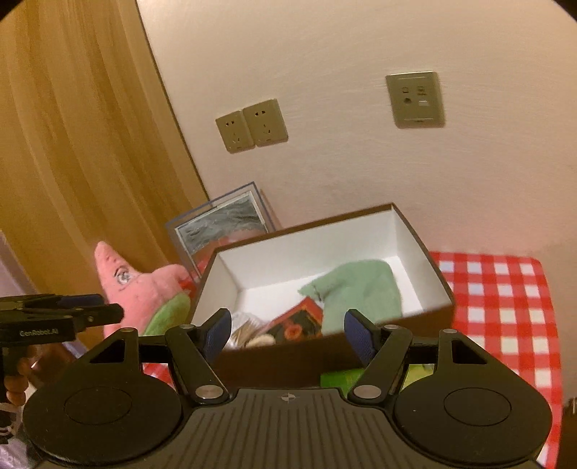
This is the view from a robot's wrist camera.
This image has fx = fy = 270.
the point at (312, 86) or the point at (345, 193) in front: The point at (312, 86)
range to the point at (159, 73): 0.53 m
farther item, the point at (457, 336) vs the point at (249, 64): The point at (249, 64)
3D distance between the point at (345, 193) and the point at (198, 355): 0.48 m
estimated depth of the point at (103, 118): 0.44 m
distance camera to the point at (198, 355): 0.07 m
